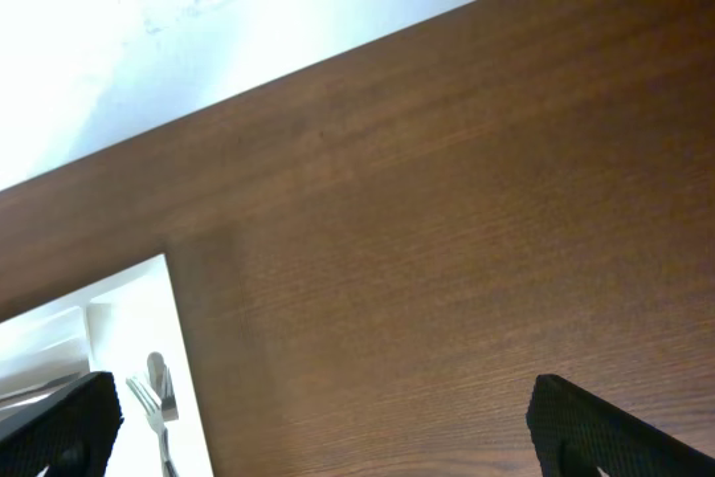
Query: hmm, the fork near (147, 398)... left of my hand or right?
Result: The answer is left.
Query: Estimate how much forward motion is left before the fingertips come level with the fork near (147, 398).
Result: Approximately 23.4 cm.
